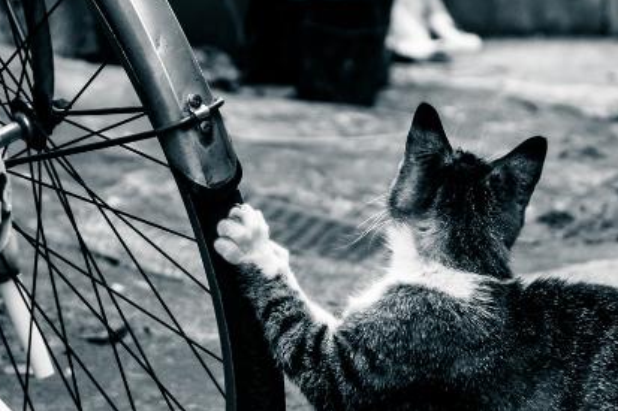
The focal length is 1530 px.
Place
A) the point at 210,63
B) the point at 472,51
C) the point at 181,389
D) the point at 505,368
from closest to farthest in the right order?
the point at 505,368, the point at 181,389, the point at 210,63, the point at 472,51

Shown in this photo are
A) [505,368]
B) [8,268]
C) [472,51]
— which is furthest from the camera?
[472,51]

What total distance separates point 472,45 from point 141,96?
294 inches

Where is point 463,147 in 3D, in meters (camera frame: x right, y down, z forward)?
(0.28, -0.11, 2.81)

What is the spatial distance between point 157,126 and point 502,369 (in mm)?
660

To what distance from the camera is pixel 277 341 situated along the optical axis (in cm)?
245

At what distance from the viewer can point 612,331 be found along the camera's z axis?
95.7 inches

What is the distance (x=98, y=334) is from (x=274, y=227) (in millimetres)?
1340

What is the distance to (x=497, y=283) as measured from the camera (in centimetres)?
257

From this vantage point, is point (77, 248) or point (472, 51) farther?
point (472, 51)

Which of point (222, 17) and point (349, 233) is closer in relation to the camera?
point (349, 233)

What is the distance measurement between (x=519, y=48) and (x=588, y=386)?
7.38 metres

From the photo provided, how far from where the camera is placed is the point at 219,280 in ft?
7.89

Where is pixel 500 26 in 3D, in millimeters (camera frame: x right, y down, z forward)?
(1287, -1207, 10269)

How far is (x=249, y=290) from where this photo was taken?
2457mm

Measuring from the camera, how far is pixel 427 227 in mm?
2663

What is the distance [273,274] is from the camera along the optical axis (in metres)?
2.47

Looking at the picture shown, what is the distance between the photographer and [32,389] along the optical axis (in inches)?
144

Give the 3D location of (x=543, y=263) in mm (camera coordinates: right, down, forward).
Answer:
(771, 191, 4986)

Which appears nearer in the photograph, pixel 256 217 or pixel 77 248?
pixel 256 217

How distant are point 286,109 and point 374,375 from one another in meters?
4.54

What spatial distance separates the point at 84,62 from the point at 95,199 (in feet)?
13.8

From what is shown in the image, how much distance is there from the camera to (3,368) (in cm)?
378
